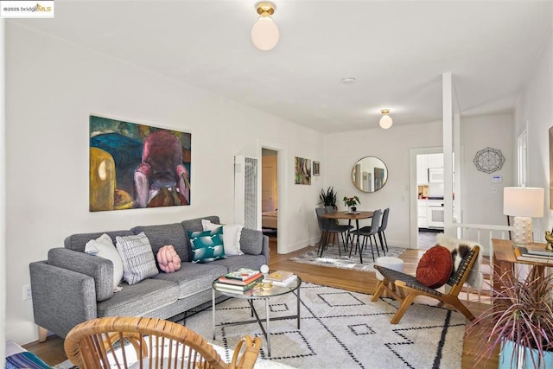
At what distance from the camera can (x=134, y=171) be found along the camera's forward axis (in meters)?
3.28

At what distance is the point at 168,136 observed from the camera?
144 inches

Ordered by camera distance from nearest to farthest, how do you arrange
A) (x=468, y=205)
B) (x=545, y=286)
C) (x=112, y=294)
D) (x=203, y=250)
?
1. (x=545, y=286)
2. (x=112, y=294)
3. (x=203, y=250)
4. (x=468, y=205)

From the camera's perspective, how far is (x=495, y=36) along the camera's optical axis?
9.00 feet

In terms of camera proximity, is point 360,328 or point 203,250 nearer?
point 360,328

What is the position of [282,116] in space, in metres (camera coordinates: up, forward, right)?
(1.20, 5.68, 0.11)

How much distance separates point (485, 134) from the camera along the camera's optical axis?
227 inches

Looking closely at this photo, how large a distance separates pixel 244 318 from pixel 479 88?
400 centimetres

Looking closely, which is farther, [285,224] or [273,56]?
[285,224]

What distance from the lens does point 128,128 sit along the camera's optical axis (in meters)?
3.25

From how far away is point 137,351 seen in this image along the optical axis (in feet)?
4.19

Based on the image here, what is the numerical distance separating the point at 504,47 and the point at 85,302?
397 cm

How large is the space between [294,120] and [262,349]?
174 inches

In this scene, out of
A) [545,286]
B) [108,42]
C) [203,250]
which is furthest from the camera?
[203,250]

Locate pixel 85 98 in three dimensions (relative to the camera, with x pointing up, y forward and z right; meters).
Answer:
(0.78, 2.92, -1.73)

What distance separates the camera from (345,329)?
2682 mm

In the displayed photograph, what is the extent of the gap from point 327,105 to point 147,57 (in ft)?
9.04

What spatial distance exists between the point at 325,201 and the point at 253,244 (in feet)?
12.0

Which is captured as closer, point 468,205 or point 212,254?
point 212,254

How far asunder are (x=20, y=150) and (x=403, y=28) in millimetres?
3154

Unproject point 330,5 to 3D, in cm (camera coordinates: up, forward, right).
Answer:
(126, 228, 38)

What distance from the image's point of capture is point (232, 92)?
4305mm

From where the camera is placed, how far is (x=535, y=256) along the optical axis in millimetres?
2189
